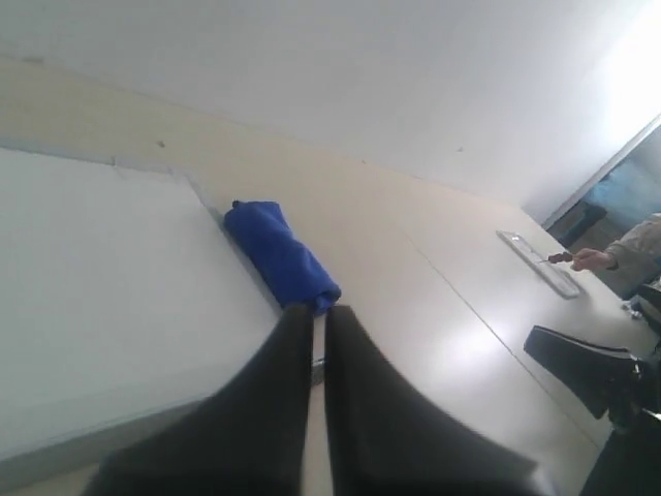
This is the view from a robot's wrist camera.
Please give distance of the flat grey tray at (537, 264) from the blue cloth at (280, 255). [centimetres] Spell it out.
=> Eighty-eight centimetres.
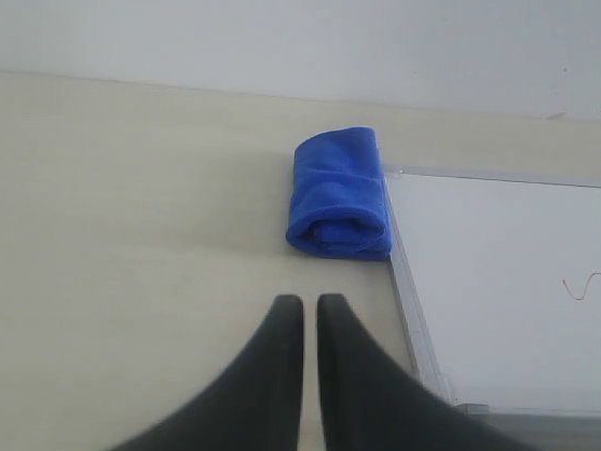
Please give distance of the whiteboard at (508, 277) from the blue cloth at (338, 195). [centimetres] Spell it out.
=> Fifteen centimetres.
